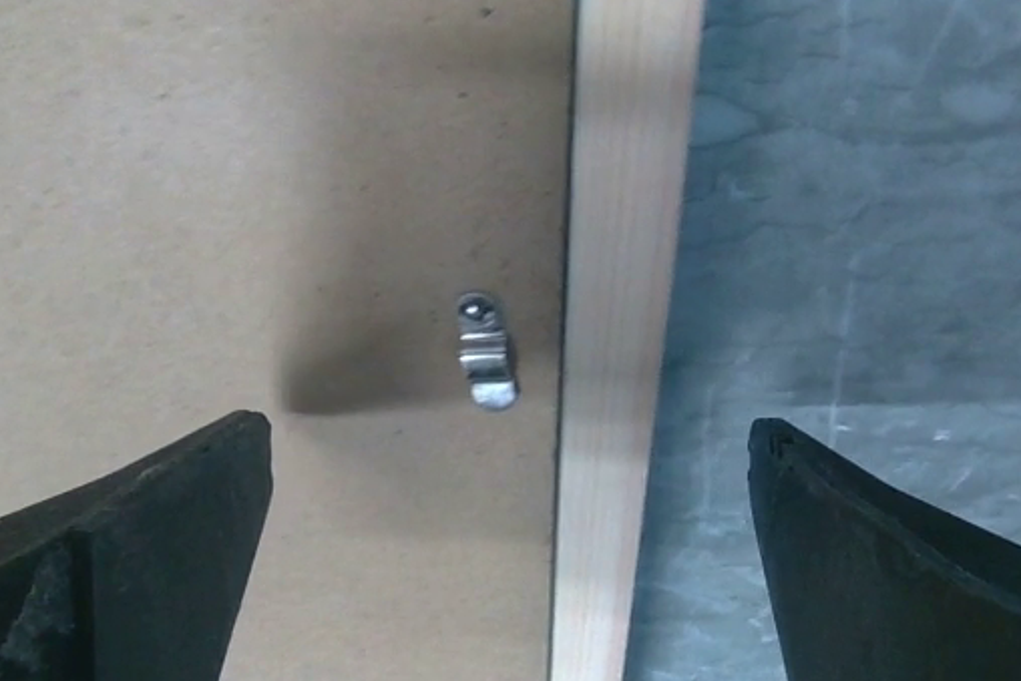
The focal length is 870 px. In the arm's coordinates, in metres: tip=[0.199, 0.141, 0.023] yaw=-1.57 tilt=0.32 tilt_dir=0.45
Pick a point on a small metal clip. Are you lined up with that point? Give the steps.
Small metal clip: at (483, 338)
Where the gripper would land: (517, 388)
Error right in the image: about -0.006 m
Error up in the image: about 0.011 m
Image right, in the arm's axes = (cos(yaw), sin(yaw)) = (cos(-1.57), sin(-1.57)) = (0.001, -1.000)
Image up, in the arm's axes = (-sin(yaw), cos(yaw)) = (1.000, 0.001)
Move = error right * image right + error up * image up = -0.006 * (0.001, -1.000) + 0.011 * (1.000, 0.001) = (0.011, 0.006) m
New position = tip + move = (0.199, 0.141) + (0.011, 0.006) = (0.210, 0.147) m
Length of the move = sqrt(0.011^2 + 0.006^2) = 0.013 m
Lined up (within 0.02 m)? 0.013 < 0.02, so yes
